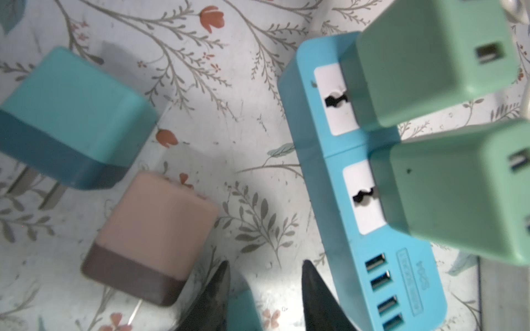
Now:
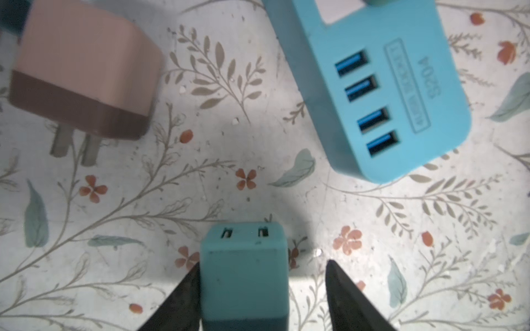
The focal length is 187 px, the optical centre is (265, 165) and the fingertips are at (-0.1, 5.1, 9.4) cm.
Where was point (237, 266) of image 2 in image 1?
out of view
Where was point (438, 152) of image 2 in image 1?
[427, 330]
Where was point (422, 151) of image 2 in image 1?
[418, 330]
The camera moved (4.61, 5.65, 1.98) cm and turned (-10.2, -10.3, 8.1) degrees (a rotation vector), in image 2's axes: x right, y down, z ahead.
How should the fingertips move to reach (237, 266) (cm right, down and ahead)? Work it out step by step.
In image 1: out of view, so can't triangulate
Estimated depth ≈ 7.9 cm
Right of the camera ≈ -1.2 cm
Down from the camera ≈ 4.0 cm
From the fingertips = (right, down, depth) - fingertips = (-1.2, 4.0, 7.9) - (-0.1, 5.1, 9.4) = (-1.1, -1.1, -1.5) cm
Is that point where the fingertips would close? maybe
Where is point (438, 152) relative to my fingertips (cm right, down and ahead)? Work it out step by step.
In image 1: (427, 330)
Lens distortion: small, but non-square pixels can throw off triangulation
Estimated depth ≈ 7.5 cm
Right of the camera = (x - centre x) · depth / focal length = (438 - 265) · 7.5 / 187 = 6.9 cm
Down from the camera = (y - centre y) · depth / focal length = (152 - 165) · 7.5 / 187 = -0.5 cm
From the fingertips = (right, down, depth) - fingertips = (6.9, -0.5, 7.5) - (-0.1, 5.1, 9.4) = (7.0, -5.6, -1.9) cm
Is that point where the fingertips would close? no
